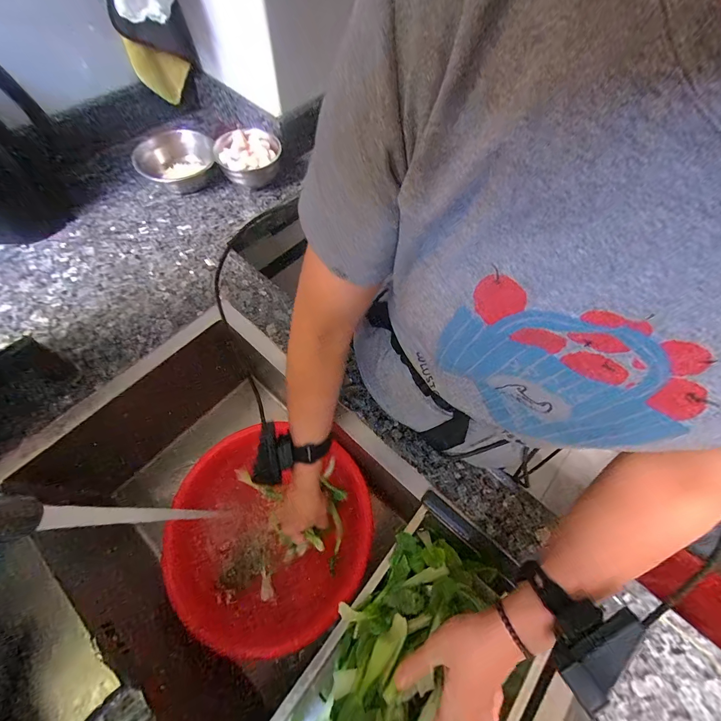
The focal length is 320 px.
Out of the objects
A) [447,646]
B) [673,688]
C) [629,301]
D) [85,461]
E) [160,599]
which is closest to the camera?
[629,301]

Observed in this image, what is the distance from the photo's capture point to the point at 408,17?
0.141 m

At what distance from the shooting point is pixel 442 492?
0.430 metres

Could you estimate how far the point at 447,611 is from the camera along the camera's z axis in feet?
1.211

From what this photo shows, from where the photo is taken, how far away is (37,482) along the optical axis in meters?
0.483

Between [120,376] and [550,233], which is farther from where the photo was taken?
[120,376]

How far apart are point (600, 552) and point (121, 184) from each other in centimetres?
93.2

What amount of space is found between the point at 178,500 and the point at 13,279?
0.458m

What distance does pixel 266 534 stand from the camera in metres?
0.529

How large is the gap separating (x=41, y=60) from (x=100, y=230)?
0.322 m

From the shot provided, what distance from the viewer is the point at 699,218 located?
4.64 inches

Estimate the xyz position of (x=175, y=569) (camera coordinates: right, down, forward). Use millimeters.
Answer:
(-267, 302, 469)

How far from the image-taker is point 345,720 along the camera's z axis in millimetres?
316

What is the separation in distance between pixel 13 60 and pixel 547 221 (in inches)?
37.32

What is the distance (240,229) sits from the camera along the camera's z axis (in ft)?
2.024

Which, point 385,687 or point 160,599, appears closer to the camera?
point 385,687

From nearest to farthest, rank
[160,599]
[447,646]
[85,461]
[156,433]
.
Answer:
[447,646]
[160,599]
[85,461]
[156,433]

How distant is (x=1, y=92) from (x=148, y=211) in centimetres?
21.5

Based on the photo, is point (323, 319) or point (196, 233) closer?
point (323, 319)

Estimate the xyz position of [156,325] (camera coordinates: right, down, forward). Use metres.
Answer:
(-0.324, -0.055, 0.514)

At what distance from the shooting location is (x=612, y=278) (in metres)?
0.146

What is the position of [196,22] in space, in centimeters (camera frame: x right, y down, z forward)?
(-30.5, -62.7, 60.0)

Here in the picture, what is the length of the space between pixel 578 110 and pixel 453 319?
0.390ft
